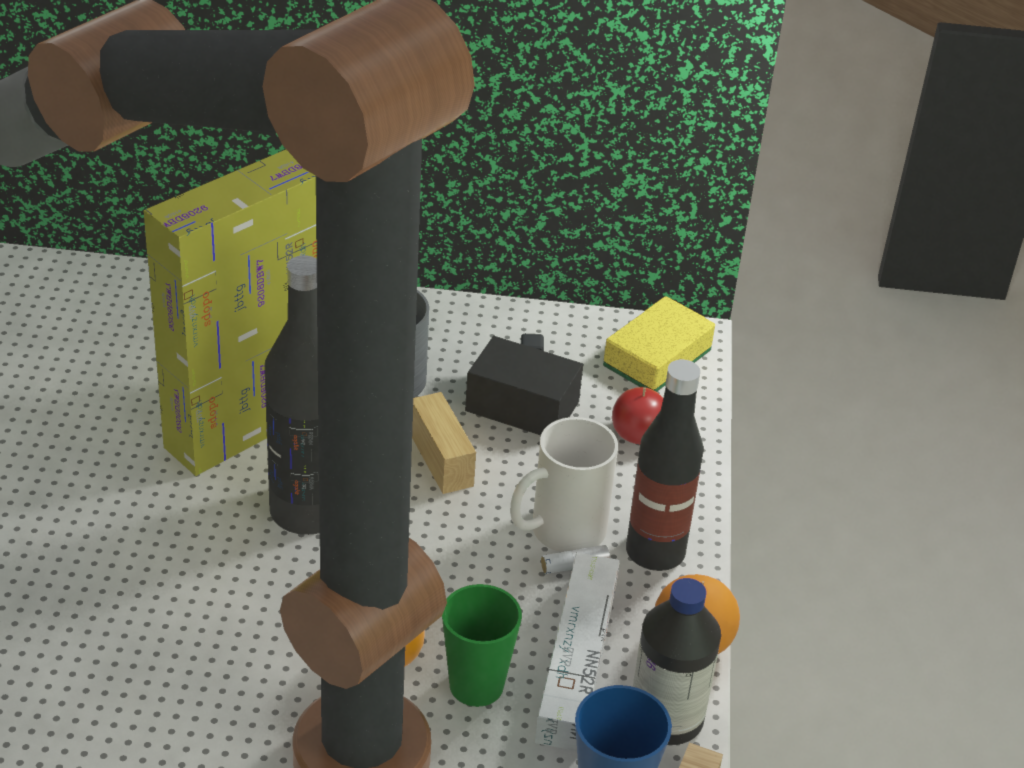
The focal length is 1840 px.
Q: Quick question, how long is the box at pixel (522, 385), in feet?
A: 0.4 ft
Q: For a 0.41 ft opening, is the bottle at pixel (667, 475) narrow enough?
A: yep
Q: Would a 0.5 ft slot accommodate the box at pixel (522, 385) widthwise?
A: yep
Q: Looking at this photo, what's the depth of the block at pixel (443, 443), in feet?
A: 6.1 ft
